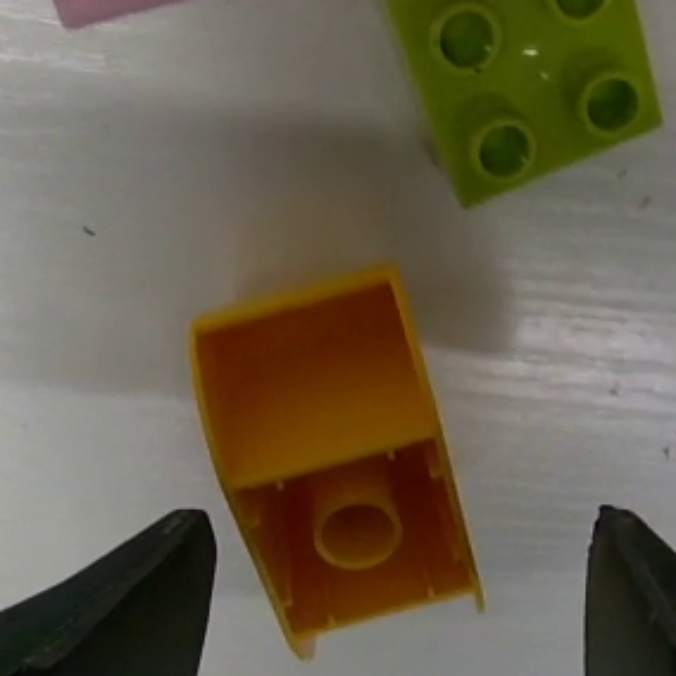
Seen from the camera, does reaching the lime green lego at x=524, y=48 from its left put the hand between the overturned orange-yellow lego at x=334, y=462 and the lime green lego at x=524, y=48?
yes
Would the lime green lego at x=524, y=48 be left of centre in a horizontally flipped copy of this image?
yes
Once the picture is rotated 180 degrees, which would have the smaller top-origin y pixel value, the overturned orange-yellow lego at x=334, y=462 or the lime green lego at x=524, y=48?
the overturned orange-yellow lego
